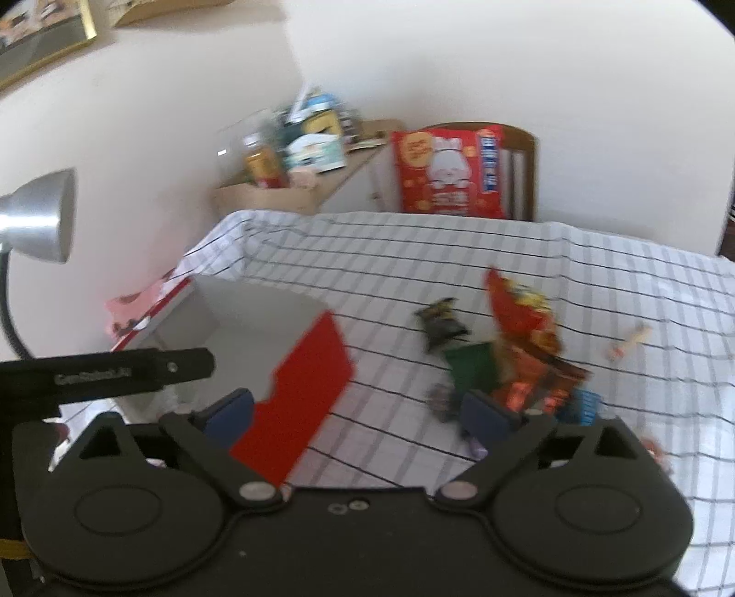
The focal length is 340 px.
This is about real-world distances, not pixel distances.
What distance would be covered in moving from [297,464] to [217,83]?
3.295ft

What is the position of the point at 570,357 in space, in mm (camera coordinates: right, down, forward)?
(237, 50, 331)

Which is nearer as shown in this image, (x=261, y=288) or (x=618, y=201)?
(x=261, y=288)

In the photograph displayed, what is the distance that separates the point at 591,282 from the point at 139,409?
681 mm

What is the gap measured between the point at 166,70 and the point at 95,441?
975mm

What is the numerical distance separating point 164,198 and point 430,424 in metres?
0.805

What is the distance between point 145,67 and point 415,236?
0.806 meters

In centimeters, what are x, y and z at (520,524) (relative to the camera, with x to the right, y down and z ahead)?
(2.6, 3.5, 4.4)

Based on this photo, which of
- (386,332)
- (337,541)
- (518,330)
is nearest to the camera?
(337,541)

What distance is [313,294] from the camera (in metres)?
0.533

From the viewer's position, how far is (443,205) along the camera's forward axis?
1038mm

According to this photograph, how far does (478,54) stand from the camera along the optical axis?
78.3cm

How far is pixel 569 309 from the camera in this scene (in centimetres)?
37.7

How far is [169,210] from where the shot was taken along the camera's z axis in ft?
2.464

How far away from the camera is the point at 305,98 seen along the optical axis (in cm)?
100.2

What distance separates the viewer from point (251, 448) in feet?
0.892

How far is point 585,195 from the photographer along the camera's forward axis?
3.063 ft

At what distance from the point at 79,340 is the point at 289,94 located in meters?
1.028

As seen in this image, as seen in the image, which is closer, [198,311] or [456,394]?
[456,394]

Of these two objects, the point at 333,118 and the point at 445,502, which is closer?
the point at 445,502

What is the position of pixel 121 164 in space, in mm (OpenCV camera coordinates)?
(-565, -352, 602)

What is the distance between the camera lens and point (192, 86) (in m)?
0.703

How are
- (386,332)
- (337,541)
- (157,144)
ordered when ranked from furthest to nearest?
1. (157,144)
2. (386,332)
3. (337,541)
